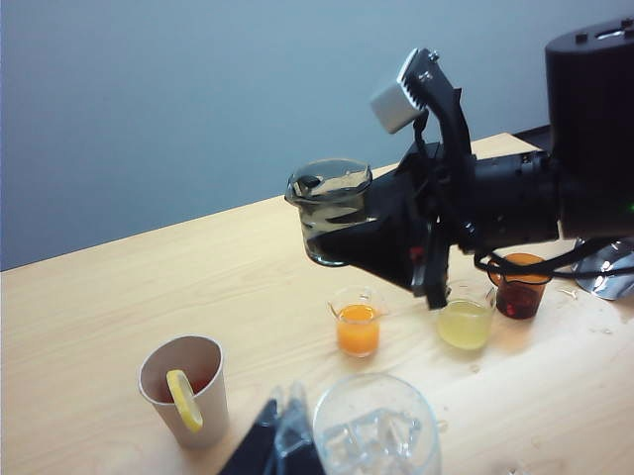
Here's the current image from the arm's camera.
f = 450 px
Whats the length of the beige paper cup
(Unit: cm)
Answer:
The longest visible dimension of the beige paper cup is 10.5 centimeters.
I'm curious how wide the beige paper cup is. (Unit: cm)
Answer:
Side to side, the width of the beige paper cup is about 6.8 centimeters.
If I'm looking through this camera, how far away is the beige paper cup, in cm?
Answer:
The distance between the lens and the beige paper cup is 43.9 centimeters.
